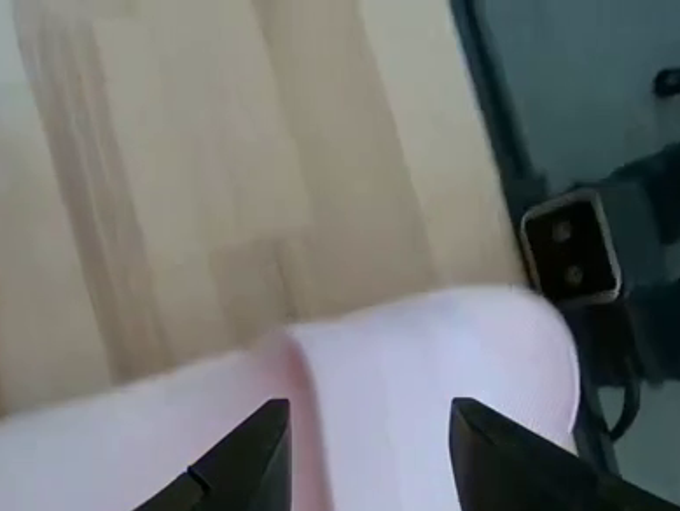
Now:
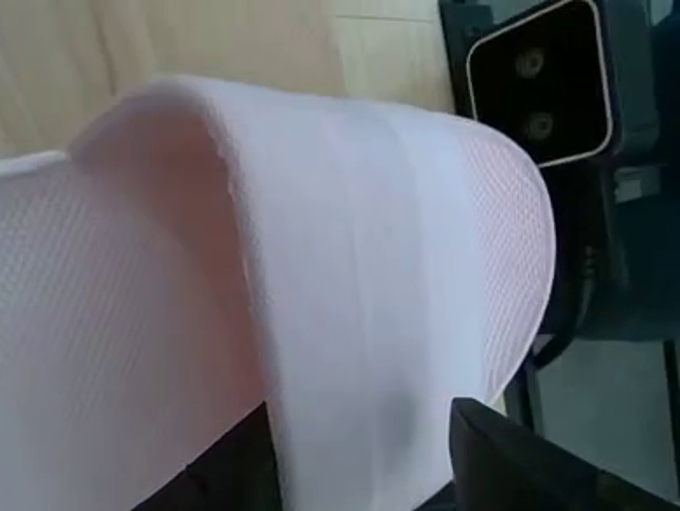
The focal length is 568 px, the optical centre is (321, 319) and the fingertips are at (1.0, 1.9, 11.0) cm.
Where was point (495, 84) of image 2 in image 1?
[541, 244]
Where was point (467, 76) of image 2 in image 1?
[523, 235]
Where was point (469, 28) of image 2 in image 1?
[526, 198]
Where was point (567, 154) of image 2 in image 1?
[596, 292]
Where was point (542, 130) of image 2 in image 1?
[576, 277]
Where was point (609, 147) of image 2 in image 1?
[620, 295]
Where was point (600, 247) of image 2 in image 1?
[633, 357]
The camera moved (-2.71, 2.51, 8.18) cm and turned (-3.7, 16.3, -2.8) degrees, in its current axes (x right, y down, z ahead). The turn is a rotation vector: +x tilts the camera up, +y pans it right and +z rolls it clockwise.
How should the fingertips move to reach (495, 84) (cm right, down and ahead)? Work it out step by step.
Match in image 1: (541, 244)
Lens distortion: small
Corrected for the turn = (541, 244) rotated by (3.7, -16.3, 2.8) degrees = (375, 219)
Parallax in y = 219 − 84 = 135 px
Pixels from centre = 219 − 319 = -100 px
Depth = (focal length × move down − pixels from centre × move ahead) ÷ parallax = (568 × 2.51 − (-100) × 8.18) ÷ 135 = (1425.68 − (-818)) ÷ 135 = 2243.68 ÷ 135 = 16.6 cm
Right of the camera = (x − centre x) × depth ÷ focal length = (495 − 321) × 16.6 ÷ 568 = 5.1 cm
Down from the camera = (y − centre y) × depth ÷ focal length = (84 − 319) × 16.6 ÷ 568 = -6.9 cm
From the fingertips = (right, down, depth) − fingertips = (5.1, -6.9, 16.6) − (1.0, 1.9, 11.0) = (4.1, -8.8, 5.6) cm
Between the fingers? no
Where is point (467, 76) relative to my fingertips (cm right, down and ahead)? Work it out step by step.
Match in image 1: (523, 235)
Lens distortion: small
Corrected for the turn = (523, 235) rotated by (3.7, -16.3, 2.8) degrees = (359, 209)
Parallax in y = 209 − 76 = 133 px
Pixels from centre = 209 − 319 = -110 px
Depth = (focal length × move down − pixels from centre × move ahead) ÷ parallax = (568 × 2.51 − (-110) × 8.18) ÷ 133 = (1425.68 − (-899.8)) ÷ 133 = 2325.48 ÷ 133 = 17.5 cm
Right of the camera = (x − centre x) × depth ÷ focal length = (467 − 321) × 17.5 ÷ 568 = 4.5 cm
Down from the camera = (y − centre y) × depth ÷ focal length = (76 − 319) × 17.5 ÷ 568 = -7.5 cm
From the fingertips = (right, down, depth) − fingertips = (4.5, -7.5, 17.5) − (1.0, 1.9, 11.0) = (3.5, -9.4, 6.5) cm
Between the fingers? no
